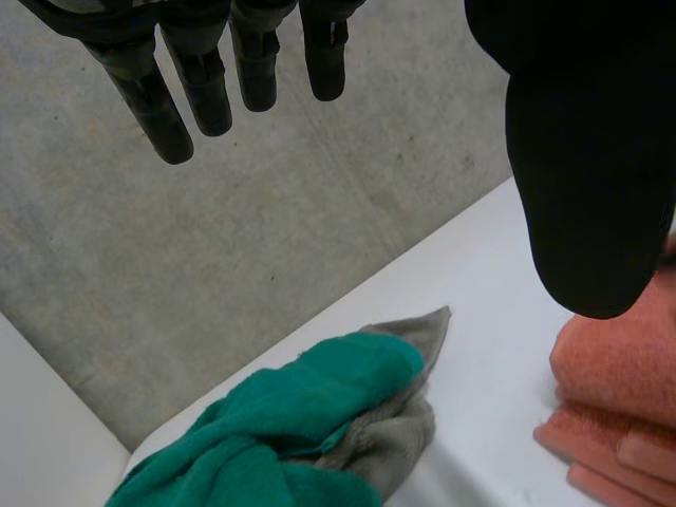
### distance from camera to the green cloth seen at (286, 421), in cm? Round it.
31 cm.

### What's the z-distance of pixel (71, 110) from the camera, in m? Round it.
Roughly 0.61 m.

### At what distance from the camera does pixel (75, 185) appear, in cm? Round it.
Roughly 62 cm from the viewpoint.

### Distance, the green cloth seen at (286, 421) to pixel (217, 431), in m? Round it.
Close to 0.05 m.

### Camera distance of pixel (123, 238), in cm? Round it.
Maybe 65 cm.

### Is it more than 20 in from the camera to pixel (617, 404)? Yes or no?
No.

